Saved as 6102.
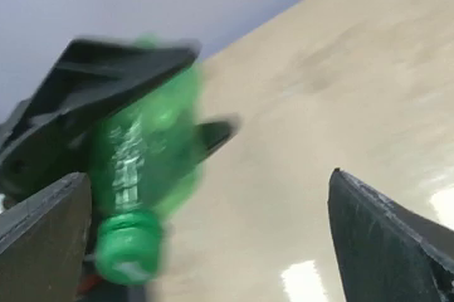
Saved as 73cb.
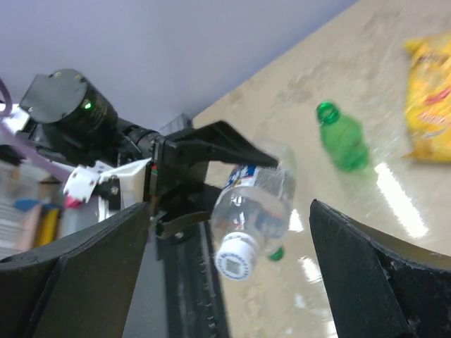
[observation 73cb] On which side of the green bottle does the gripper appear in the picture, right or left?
left

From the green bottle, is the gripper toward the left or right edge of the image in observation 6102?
right

